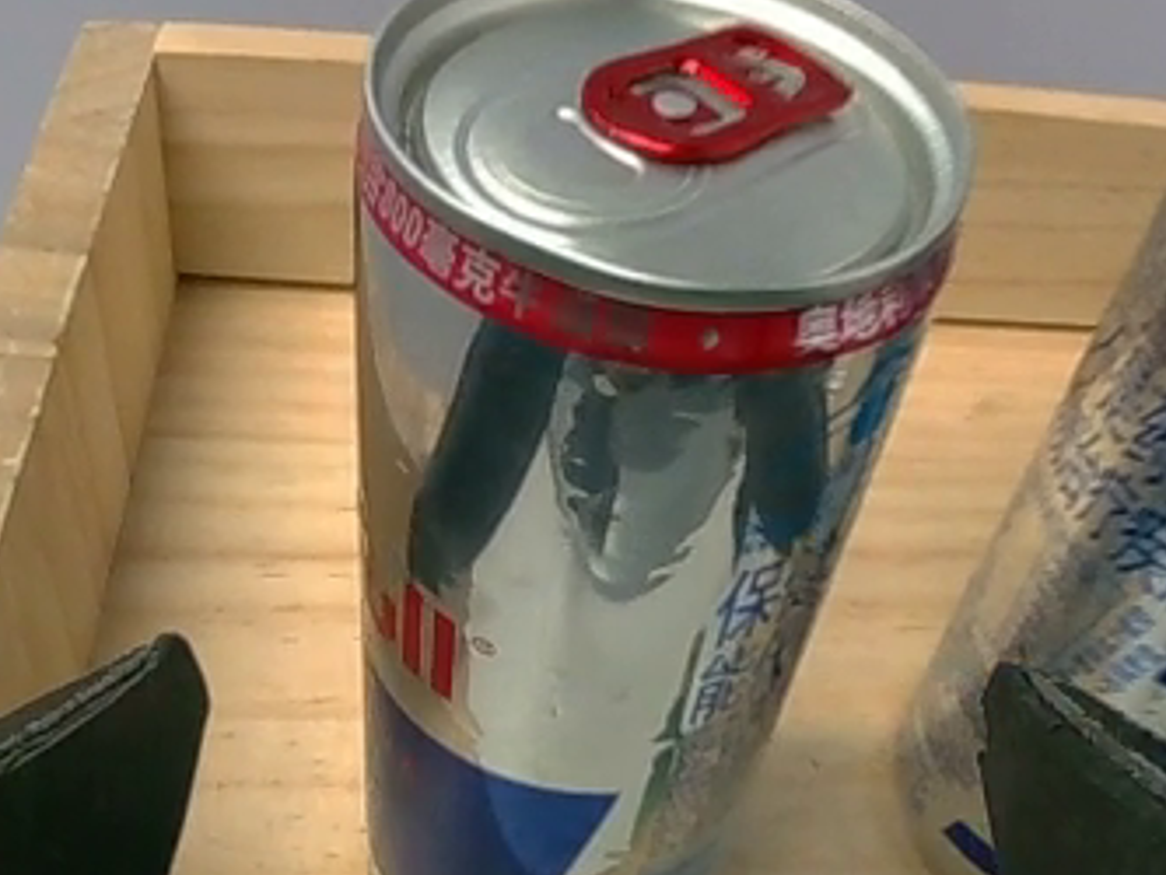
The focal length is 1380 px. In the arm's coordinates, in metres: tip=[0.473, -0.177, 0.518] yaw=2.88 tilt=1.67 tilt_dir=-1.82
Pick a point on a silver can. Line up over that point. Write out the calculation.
Silver can: at (649, 477)
Spot straight below the gripper: (588, 686)
Offset right in the image ≈ 0.001 m
Offset up in the image ≈ -0.006 m (measured in the arm's xy plane; from this camera angle, the point appears above the landing spot)
Image right, in the arm's axes = (cos(yaw), sin(yaw)) = (cos(2.88), sin(2.88)) = (-0.966, 0.259)
Image up, in the arm's axes = (-sin(yaw), cos(yaw)) = (-0.259, -0.966)
Move = offset right × image right + offset up × image up = 0.001 × (-0.966, 0.259) + (-0.006) × (-0.259, -0.966) = (0.001, 0.006) m
Target = tip + move = (0.473, -0.177) + (0.001, 0.006) = (0.474, -0.171) m
Distance to move = √(0.001² + 0.006²) = 0.006 m
Lined up to begin with (within 0.02 m)? 0.006 < 0.02, so yes
